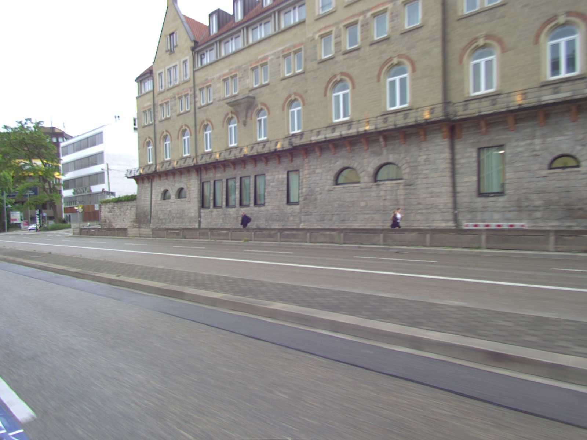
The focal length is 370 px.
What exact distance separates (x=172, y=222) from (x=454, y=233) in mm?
26126

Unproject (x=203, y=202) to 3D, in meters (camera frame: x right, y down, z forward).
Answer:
(-7.92, -1.46, 31.87)

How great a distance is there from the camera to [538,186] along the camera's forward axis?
1673cm

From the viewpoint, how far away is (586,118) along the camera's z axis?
51.9ft

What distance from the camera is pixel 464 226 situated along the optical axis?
18523mm

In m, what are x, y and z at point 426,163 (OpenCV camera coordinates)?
(6.82, -2.81, 19.21)

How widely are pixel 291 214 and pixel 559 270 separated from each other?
56.6 ft

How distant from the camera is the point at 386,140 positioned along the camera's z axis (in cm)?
2053

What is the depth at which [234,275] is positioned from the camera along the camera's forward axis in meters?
9.65

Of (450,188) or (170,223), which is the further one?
(170,223)

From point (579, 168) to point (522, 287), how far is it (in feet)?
38.3

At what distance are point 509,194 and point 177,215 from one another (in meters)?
26.6

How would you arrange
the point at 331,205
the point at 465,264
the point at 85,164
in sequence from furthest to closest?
the point at 85,164 > the point at 331,205 > the point at 465,264

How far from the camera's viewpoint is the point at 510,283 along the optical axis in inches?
311

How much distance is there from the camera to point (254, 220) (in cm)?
2766

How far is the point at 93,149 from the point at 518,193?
213 feet

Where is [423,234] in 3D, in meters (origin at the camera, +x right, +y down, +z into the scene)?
(6.67, 0.74, 19.18)

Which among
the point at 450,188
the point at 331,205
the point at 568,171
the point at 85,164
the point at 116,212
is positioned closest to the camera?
the point at 568,171

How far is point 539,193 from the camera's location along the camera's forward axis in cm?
1674

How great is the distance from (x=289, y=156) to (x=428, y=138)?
9.50 metres

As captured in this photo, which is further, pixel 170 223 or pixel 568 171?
pixel 170 223

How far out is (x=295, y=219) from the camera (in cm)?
2519

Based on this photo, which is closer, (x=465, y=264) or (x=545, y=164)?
(x=465, y=264)
